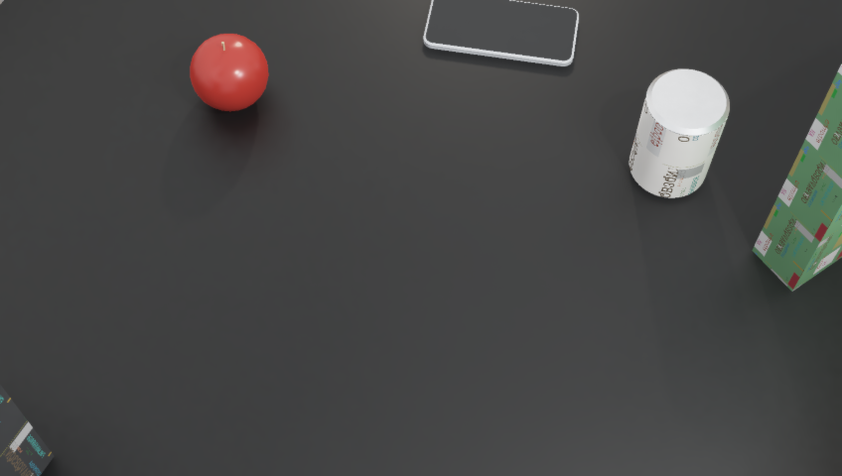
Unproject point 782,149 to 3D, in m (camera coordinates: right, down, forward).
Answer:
(0.353, -0.087, 1.162)

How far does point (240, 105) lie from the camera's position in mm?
1155

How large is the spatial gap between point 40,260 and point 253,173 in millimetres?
213

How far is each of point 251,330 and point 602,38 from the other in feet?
1.567

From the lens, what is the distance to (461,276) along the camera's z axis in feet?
3.574

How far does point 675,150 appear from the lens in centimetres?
106.2

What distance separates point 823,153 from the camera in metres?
0.939

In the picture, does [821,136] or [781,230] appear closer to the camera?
[821,136]

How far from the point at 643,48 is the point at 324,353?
0.468 m

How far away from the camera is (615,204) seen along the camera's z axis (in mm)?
1129

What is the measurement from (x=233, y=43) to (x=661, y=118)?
41.0 cm

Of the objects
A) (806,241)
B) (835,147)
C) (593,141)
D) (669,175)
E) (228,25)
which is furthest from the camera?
(228,25)

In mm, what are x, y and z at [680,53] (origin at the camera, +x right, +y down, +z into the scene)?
(267, -190, 1223)

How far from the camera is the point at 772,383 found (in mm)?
1035

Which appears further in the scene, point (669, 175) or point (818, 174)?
point (669, 175)

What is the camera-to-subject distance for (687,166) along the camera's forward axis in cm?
108.1

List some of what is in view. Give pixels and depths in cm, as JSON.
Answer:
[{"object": "phone", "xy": [503, 30], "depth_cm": 122.8}]

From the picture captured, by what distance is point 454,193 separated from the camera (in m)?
1.135
